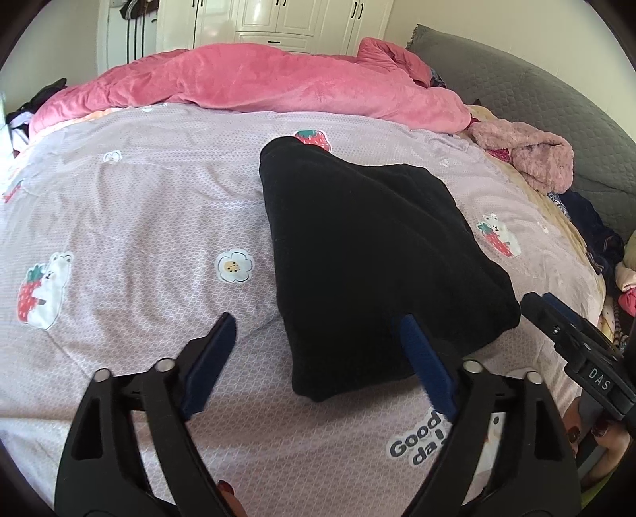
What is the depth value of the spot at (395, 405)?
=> approx. 13 centimetres
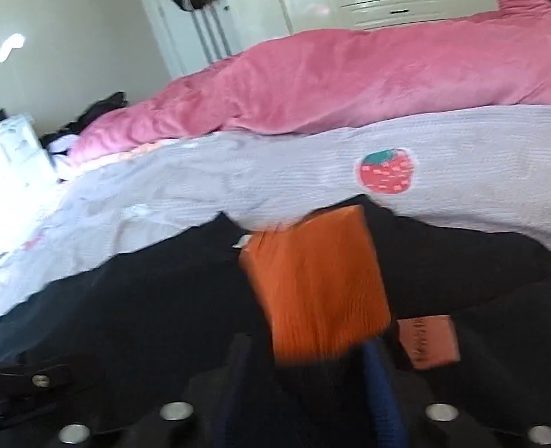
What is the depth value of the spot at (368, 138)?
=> approx. 39 centimetres
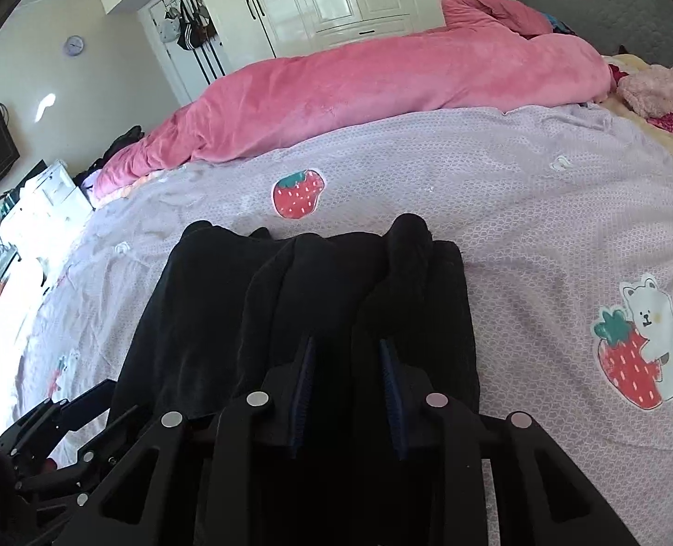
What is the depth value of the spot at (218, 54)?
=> approx. 221 centimetres
